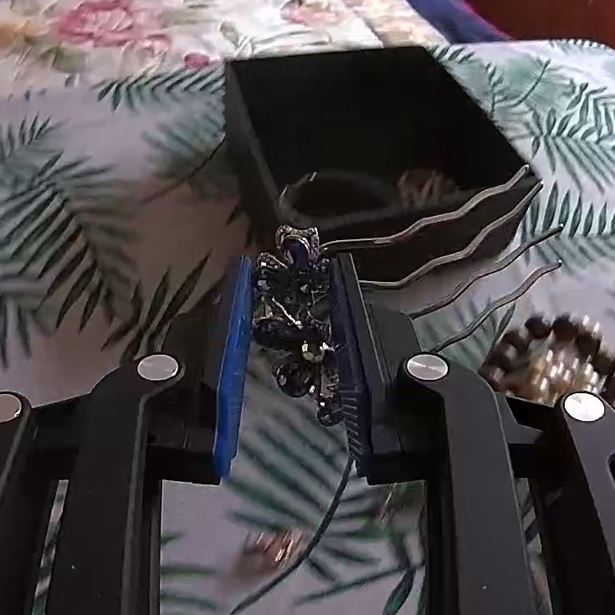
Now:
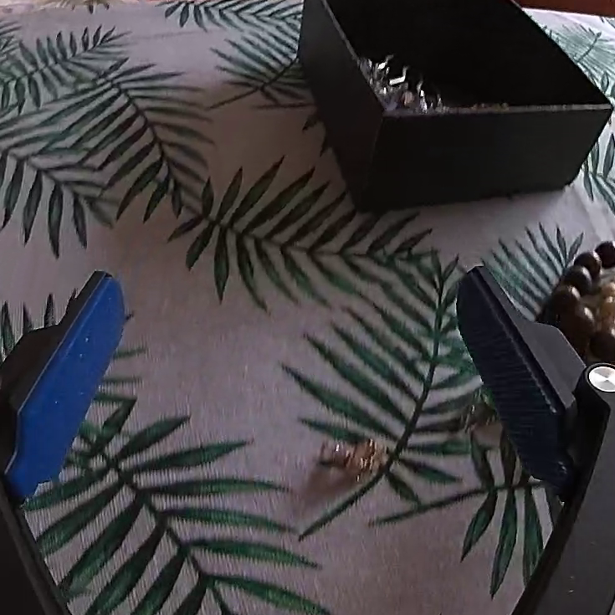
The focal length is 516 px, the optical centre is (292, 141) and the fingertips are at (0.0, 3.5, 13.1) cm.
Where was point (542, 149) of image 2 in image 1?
[466, 231]
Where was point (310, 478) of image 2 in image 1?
[236, 564]
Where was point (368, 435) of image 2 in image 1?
[288, 524]
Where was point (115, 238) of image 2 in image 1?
[54, 349]
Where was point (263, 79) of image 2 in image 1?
[190, 168]
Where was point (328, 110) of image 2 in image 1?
[249, 205]
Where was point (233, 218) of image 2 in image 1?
[162, 322]
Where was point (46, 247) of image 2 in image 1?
out of view
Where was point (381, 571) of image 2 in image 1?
out of view
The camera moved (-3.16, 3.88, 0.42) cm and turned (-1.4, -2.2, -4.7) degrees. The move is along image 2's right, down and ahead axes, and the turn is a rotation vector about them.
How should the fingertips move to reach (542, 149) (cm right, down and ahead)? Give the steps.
In image 1: (466, 231)
Lens distortion: significant, but it mostly cancels in the depth
With the camera's turn undone = (466, 231) rotated by (1.4, 2.2, 4.7) degrees = (480, 234)
Parallax in y = 234 - 149 = 85 px
Pixels from centre = 234 - 141 = 93 px
Depth = (focal length · move down - pixels from centre · move ahead) / parallax = (516 · 3.88 - 93 · 0.42) / 85 = (2002.08 - 39.06) / 85 = 1963.02 / 85 = 23.1 cm
Right of the camera ≈ 12.2 cm
Down from the camera ≈ 0.4 cm
From the fingertips = (right, down, depth) - fingertips = (12.2, 0.4, 23.1) - (0.0, 3.5, 13.1) = (12.2, -3.1, 10.0) cm
Would closing now pinch that exact spot? no
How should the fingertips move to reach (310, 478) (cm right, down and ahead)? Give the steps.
In image 1: (236, 564)
Lens distortion: too large to triangulate
Depth ≈ 13.6 cm
Right of the camera ≈ 0.5 cm
Down from the camera ≈ 10.5 cm
From the fingertips = (right, down, depth) - fingertips = (0.5, 10.5, 13.6) - (0.0, 3.5, 13.1) = (0.5, 7.0, 0.5) cm
Would closing now pinch that exact spot? no
